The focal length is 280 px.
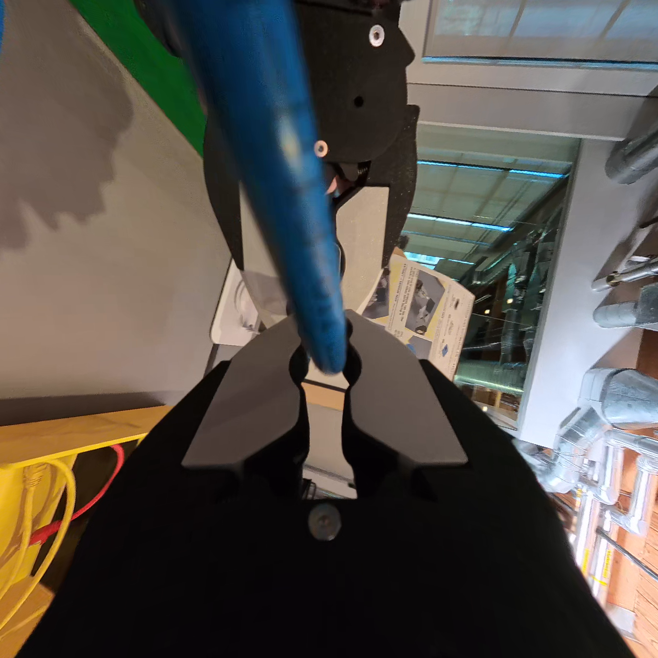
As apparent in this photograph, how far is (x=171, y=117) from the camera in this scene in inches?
13.61

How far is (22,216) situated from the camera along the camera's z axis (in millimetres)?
243

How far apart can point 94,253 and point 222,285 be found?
0.790 feet

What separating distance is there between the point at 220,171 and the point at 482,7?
3521 mm

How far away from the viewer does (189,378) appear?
0.510 metres

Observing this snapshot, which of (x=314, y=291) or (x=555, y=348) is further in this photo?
(x=555, y=348)

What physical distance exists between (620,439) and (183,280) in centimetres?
289.7

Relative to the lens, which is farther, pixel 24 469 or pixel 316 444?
pixel 316 444

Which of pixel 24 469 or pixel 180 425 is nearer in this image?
pixel 180 425

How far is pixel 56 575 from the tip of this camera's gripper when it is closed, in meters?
0.449

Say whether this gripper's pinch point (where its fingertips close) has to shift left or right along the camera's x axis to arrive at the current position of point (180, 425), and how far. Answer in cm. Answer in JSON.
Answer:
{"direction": "left", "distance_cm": 3.8}

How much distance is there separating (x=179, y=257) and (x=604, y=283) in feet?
10.655

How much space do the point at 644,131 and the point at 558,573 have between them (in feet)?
13.364

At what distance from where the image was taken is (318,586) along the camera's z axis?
43mm

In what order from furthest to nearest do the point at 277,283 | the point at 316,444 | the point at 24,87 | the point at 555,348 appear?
1. the point at 316,444
2. the point at 555,348
3. the point at 24,87
4. the point at 277,283

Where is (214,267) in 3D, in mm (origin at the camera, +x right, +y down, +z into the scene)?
(-210, -113, 503)

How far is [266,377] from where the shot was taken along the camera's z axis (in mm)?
88

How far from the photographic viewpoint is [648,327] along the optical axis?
195.7 cm

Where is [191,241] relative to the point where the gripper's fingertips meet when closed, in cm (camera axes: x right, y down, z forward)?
(-21.5, -13.2, 28.9)

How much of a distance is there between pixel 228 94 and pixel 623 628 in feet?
13.127

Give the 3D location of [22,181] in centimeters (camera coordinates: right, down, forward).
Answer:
(-26.4, -12.7, 23.7)

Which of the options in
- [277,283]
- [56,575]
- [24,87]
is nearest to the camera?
[277,283]

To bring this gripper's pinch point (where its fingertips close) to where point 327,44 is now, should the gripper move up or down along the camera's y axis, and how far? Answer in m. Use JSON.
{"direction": "up", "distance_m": 0.100}

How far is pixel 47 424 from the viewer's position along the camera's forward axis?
28.5 cm

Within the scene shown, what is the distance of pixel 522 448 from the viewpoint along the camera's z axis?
2981 millimetres

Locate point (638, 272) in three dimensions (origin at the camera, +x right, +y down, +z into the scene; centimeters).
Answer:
(231.6, -42.2, 206.7)

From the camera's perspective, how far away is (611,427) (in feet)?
7.095
